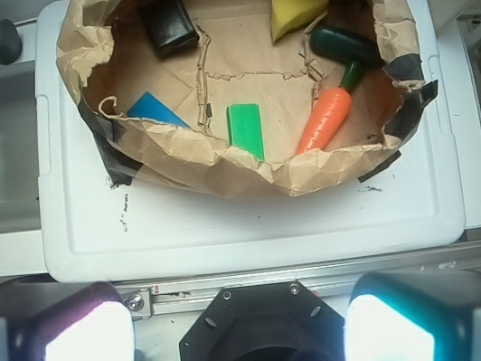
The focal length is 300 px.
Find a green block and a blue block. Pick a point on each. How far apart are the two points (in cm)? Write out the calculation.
Green block: at (244, 122), depth ≈ 28.2 cm
Blue block: at (147, 107), depth ≈ 27.9 cm
Gap in the image plane ≈ 9.2 cm
Depth gap = 28.2 − 27.9 = 0.3 cm
Total distance = √(gap in the image plane² + depth gap²) = √(9.2² + 0.3²) = 9.2 cm
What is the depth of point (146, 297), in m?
0.28
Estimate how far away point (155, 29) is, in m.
0.28
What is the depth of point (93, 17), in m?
0.20
